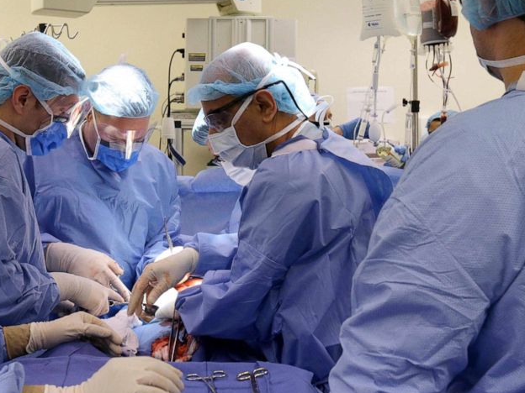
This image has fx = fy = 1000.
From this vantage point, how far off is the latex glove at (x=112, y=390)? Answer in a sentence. Seen from the camera, the latex glove at (x=112, y=390) lies at a depth of 6.0 ft.
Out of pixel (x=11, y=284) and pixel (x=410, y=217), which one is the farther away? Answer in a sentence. Of pixel (x=11, y=284) and pixel (x=410, y=217), the one farther from the camera is pixel (x=11, y=284).
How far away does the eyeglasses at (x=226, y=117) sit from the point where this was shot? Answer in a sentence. The eyeglasses at (x=226, y=117) lies at roughly 8.4 ft from the camera.
